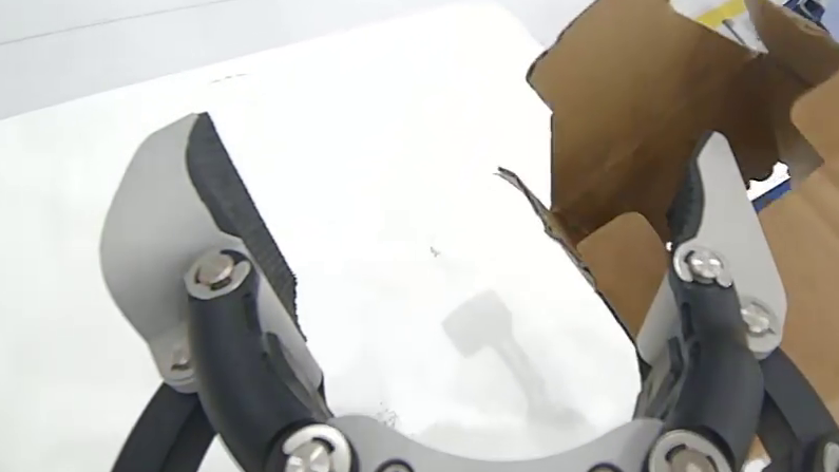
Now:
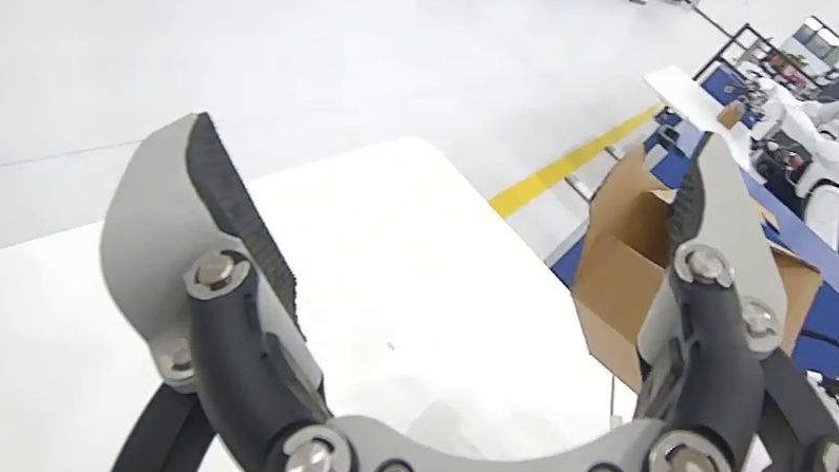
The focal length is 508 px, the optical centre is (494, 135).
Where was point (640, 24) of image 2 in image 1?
out of view
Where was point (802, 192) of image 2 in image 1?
out of view
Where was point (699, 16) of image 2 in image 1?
out of view
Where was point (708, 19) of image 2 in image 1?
out of view
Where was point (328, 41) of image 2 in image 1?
out of view
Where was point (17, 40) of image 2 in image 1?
out of view
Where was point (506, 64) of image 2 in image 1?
out of view
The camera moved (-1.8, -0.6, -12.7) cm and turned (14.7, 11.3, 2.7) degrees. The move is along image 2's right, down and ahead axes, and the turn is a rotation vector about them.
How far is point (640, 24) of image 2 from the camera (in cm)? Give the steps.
Same point in image 1: out of view, so can't triangulate
Depth by eye ≈ 707.3 cm
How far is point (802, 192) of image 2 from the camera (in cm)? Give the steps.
Same point in image 1: out of view, so can't triangulate
Depth by eye ≈ 230.8 cm
